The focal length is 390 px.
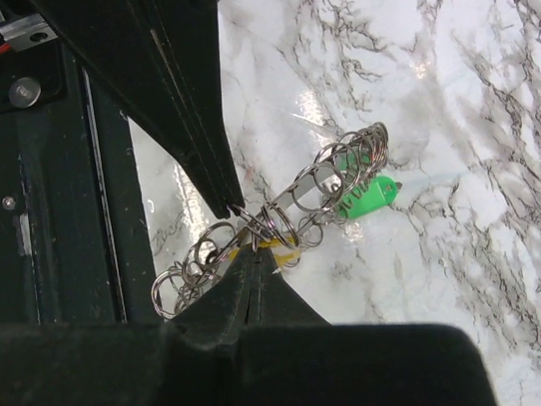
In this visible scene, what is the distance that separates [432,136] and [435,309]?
0.133 meters

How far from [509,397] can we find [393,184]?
0.166m

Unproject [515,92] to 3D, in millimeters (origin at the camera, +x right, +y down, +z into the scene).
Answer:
(195, -88, 309)

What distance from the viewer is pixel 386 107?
1.043 feet

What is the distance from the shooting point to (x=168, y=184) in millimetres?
325

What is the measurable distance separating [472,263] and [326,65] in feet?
0.643

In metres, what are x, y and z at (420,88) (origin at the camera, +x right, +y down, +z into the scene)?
(0.123, -0.094, 0.318)

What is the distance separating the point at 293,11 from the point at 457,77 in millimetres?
151

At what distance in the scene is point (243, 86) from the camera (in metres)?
0.337

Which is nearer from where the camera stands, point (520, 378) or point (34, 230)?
point (520, 378)

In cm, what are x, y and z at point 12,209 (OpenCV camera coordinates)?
(-22.1, 0.6, 33.3)

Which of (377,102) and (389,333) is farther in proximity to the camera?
(377,102)

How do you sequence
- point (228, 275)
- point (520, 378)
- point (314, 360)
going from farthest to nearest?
point (520, 378)
point (228, 275)
point (314, 360)

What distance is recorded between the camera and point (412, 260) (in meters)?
0.290

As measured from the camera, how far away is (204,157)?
12.6 cm

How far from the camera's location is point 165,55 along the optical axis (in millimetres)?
104

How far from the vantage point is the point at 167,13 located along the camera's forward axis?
0.313ft

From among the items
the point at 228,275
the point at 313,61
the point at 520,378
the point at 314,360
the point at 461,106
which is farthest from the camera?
the point at 313,61

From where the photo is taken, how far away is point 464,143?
305mm

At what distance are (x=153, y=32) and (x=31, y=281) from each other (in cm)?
29.5

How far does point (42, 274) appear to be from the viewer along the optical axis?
320 millimetres

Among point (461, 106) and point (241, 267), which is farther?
point (461, 106)

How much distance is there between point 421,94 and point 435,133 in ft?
0.115
